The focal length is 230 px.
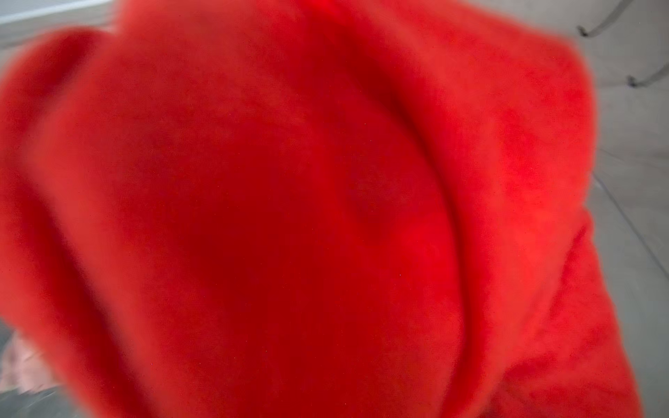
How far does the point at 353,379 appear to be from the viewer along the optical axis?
101mm

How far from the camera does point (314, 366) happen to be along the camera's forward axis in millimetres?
73

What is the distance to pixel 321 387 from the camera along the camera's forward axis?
7.4cm

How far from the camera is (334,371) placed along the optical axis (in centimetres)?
7.1
